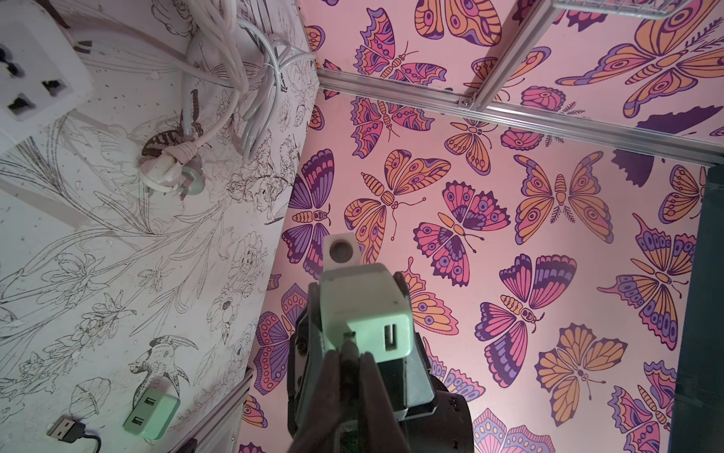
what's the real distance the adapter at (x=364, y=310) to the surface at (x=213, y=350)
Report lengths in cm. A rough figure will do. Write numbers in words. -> forty-four centimetres
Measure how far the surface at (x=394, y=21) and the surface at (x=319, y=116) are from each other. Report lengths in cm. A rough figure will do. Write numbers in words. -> twenty-eight centimetres
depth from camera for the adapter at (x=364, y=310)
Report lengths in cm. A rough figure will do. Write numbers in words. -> eleven centimetres
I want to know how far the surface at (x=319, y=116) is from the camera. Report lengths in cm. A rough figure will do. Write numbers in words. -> sixty-nine centimetres
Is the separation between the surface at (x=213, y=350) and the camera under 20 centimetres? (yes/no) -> no
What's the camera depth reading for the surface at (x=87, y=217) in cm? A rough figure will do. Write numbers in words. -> twenty centimetres
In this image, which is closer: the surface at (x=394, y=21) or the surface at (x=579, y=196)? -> the surface at (x=394, y=21)
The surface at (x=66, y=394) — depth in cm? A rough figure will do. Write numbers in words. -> twenty-two centimetres
